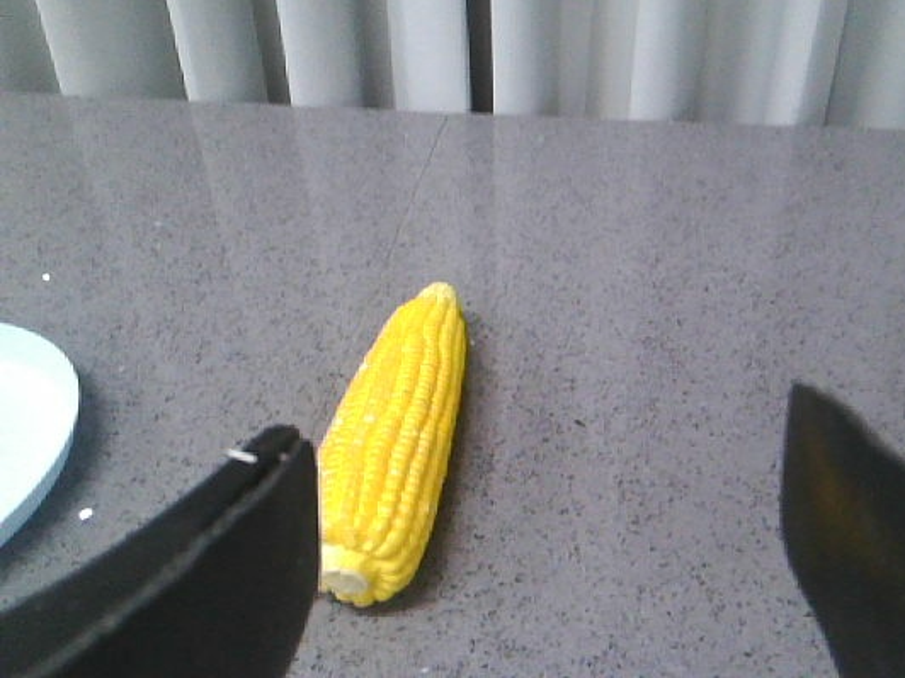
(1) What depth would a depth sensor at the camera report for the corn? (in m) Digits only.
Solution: 0.328
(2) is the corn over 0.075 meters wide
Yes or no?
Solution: No
